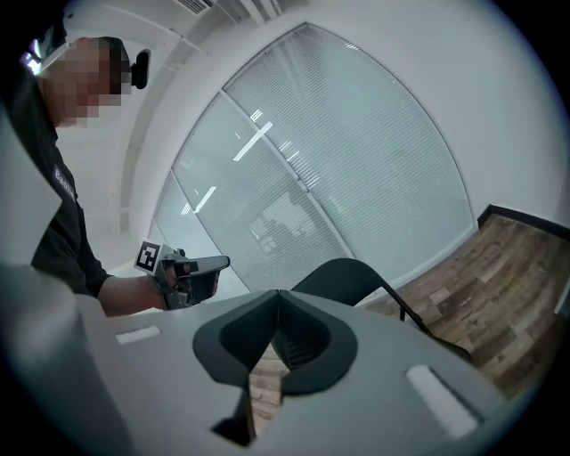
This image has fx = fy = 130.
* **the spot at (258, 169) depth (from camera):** 1035 millimeters
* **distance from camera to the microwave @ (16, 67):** not in view
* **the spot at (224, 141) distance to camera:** 1070 millimeters
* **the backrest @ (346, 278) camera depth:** 449 millimeters
